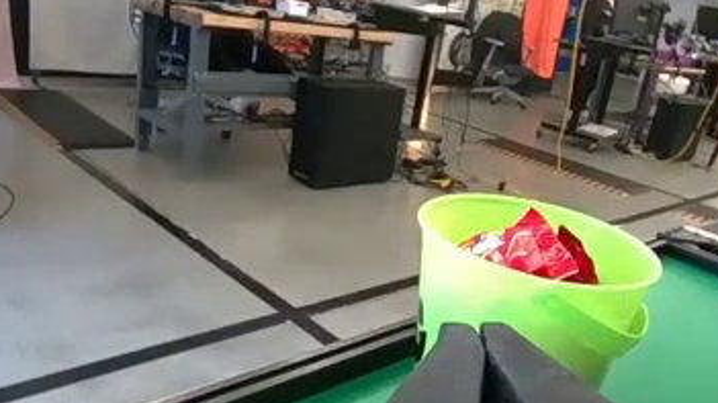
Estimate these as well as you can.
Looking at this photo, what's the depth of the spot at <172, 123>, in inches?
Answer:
153.1 inches
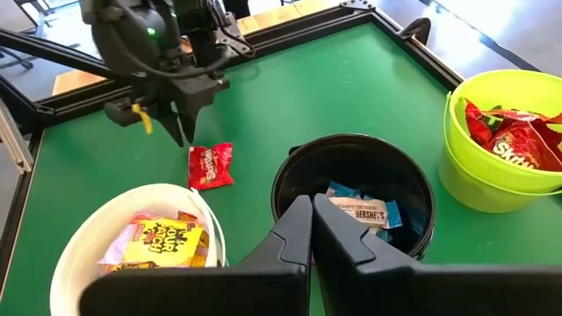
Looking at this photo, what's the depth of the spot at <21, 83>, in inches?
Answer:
91.0 inches
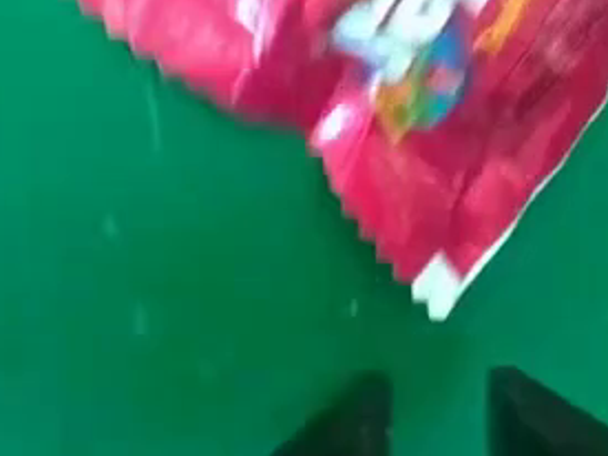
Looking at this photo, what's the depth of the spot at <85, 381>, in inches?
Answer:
4.1 inches
